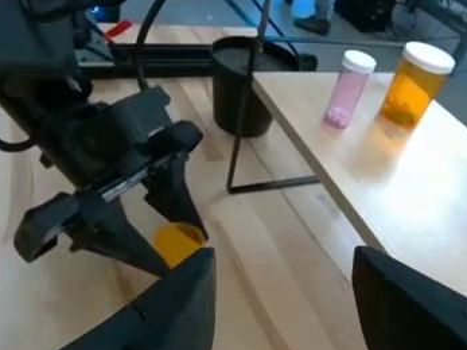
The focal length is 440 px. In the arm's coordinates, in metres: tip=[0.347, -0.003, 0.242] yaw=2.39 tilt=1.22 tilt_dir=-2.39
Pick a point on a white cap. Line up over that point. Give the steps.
White cap: at (427, 57)
Going straight down, the gripper lands: below the image
Offset right in the image ≈ 0.148 m
Offset up in the image ≈ 0.287 m
Image right, in the arm's axes = (cos(yaw), sin(yaw)) = (cos(2.39), sin(2.39)) = (-0.731, 0.683)
Image up, in the arm's axes = (-sin(yaw), cos(yaw)) = (-0.683, -0.731)
Move = offset right * image right + offset up * image up = 0.148 * (-0.731, 0.683) + 0.287 * (-0.683, -0.731) = (-0.304, -0.109) m
Goal = tip + move = (0.347, -0.003) + (-0.304, -0.109) = (0.043, -0.112) m
Length of the move = sqrt((-0.304)^2 + (-0.109)^2) = 0.323 m
Lined up before moving (within 0.02 m)? 0.323 >= 0.02, so no
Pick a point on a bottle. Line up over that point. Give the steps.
Bottle: at (358, 63)
Going straight down, the gripper lands: below the image
Offset right in the image ≈ 0.082 m
Offset up in the image ≈ 0.259 m
Image right, in the arm's axes = (cos(yaw), sin(yaw)) = (cos(2.39), sin(2.39)) = (-0.731, 0.683)
Image up, in the arm's axes = (-sin(yaw), cos(yaw)) = (-0.683, -0.731)
Move = offset right * image right + offset up * image up = 0.082 * (-0.731, 0.683) + 0.259 * (-0.683, -0.731) = (-0.237, -0.133) m
Goal = tip + move = (0.347, -0.003) + (-0.237, -0.133) = (0.110, -0.136) m
Length of the move = sqrt((-0.237)^2 + (-0.133)^2) = 0.272 m
Lined up before moving (within 0.02 m)? 0.272 >= 0.02, so no
